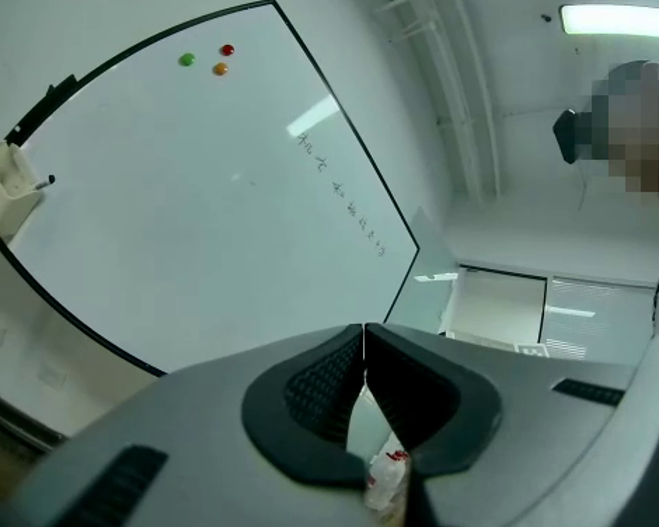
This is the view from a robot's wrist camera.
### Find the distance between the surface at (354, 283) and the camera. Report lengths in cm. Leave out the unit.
76.3

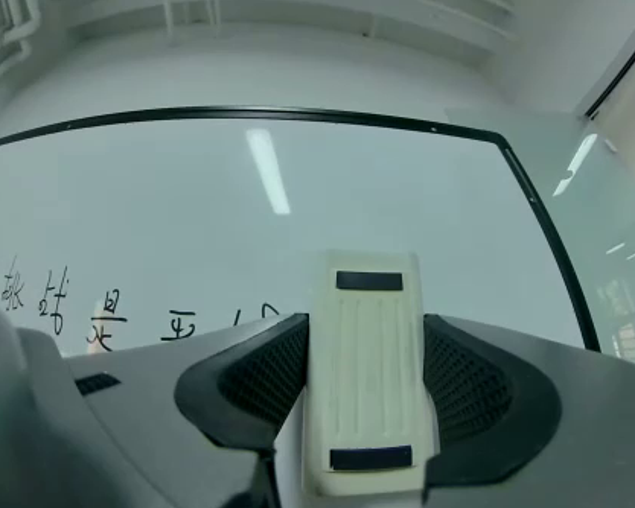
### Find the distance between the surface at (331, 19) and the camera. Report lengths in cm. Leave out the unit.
115.3

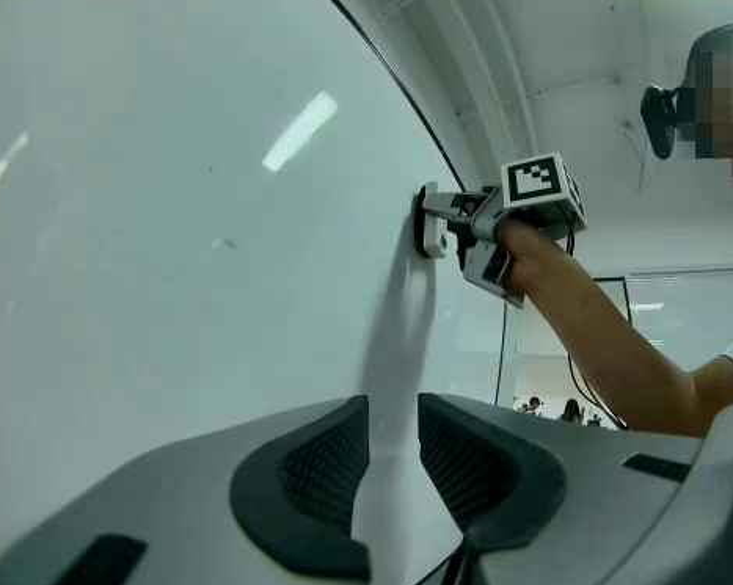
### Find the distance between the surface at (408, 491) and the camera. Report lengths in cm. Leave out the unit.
29.5

